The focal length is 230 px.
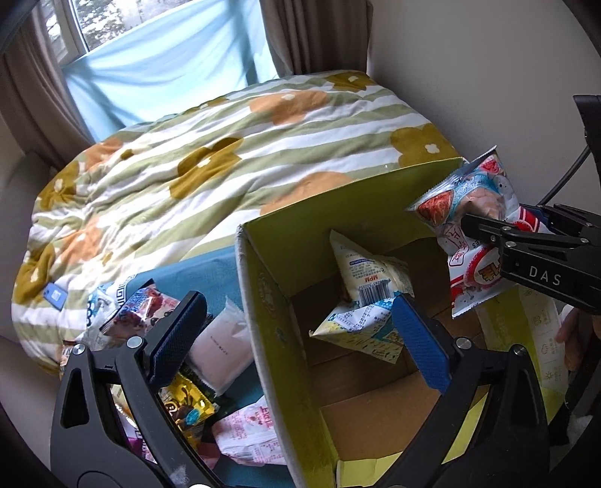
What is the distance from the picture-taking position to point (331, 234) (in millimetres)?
229

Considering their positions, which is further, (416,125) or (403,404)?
(416,125)

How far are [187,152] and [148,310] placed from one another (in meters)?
0.707

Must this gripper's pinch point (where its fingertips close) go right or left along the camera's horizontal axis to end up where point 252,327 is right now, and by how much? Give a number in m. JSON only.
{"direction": "left", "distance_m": 0.033}

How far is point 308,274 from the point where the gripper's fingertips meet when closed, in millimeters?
136

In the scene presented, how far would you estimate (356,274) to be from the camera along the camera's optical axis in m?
0.209

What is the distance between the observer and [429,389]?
0.194 m

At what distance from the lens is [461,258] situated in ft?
0.524

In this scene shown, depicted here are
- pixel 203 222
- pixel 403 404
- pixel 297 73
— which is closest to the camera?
pixel 403 404

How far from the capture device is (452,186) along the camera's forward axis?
0.544ft

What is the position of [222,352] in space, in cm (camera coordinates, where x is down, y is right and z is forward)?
(14.2, -9.1, 23.2)

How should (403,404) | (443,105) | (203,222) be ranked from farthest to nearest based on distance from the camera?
(443,105) → (203,222) → (403,404)

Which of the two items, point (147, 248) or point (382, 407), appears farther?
point (147, 248)

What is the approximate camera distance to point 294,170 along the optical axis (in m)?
0.660

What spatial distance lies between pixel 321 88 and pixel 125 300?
1034 mm

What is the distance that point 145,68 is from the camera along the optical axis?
2.601ft

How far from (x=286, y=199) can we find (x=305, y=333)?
1.362ft

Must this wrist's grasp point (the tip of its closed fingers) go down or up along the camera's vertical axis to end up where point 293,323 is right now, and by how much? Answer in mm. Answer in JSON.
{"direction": "down", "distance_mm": 75}

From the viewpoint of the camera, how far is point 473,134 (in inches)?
23.51

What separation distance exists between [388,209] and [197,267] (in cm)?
28.9

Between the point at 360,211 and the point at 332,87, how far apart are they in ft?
3.035

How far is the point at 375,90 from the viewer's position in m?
0.866

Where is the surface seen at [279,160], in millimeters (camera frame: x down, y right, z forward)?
(-210, -62, 677)

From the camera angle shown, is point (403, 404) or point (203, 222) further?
point (203, 222)

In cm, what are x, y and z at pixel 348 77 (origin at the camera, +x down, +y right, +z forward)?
(-78.3, 24.7, 97.6)

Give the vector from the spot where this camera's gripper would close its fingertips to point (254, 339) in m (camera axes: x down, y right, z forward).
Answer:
(0.039, -0.031, 0.013)

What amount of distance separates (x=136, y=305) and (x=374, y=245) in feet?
1.004
